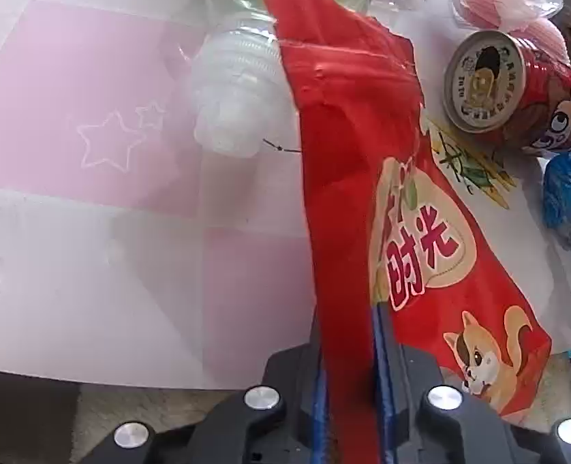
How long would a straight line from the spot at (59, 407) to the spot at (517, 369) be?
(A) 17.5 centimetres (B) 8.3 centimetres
(A)
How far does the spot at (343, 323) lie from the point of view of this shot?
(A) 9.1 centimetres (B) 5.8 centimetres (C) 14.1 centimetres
(A)
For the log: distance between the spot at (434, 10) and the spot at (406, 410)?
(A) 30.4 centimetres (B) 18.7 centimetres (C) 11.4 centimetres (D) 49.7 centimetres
(A)
